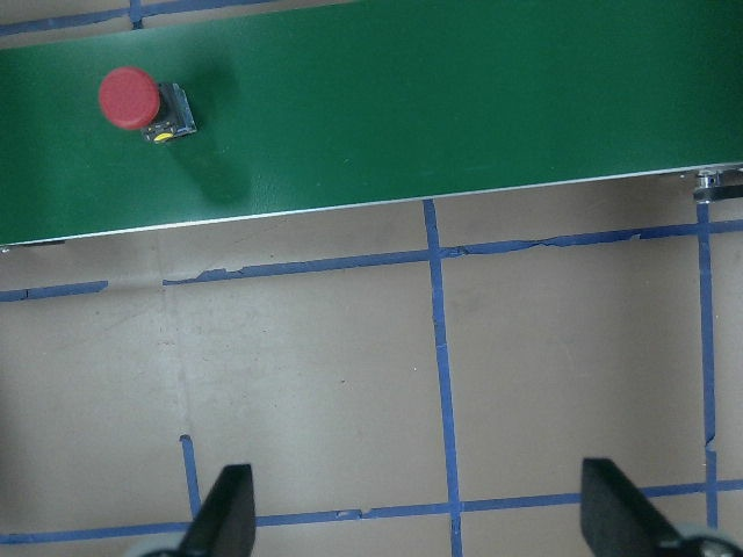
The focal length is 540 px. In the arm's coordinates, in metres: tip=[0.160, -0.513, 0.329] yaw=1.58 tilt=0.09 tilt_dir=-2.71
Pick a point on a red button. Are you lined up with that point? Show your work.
Red button: pixel (128, 93)
Going straight down, the gripper lands at: (402, 331)
Offset right in the image ≈ -0.181 m
Offset up in the image ≈ 0.182 m
Image right, in the arm's axes = (cos(yaw), sin(yaw)) = (cos(1.58), sin(1.58)) = (-0.009, 1.000)
Image up, in the arm's axes = (-sin(yaw), cos(yaw)) = (-1.000, -0.009)
Move = offset right · image right + offset up · image up = -0.181 · (-0.009, 1.000) + 0.182 · (-1.000, -0.009) = (-0.180, -0.183) m
New position = tip + move = (0.160, -0.513) + (-0.180, -0.183) = (-0.020, -0.696) m
Distance to move = √((-0.180)² + (-0.183)²) = 0.257 m
Lined up (within 0.02 m)? 0.257 ≥ 0.02, so no
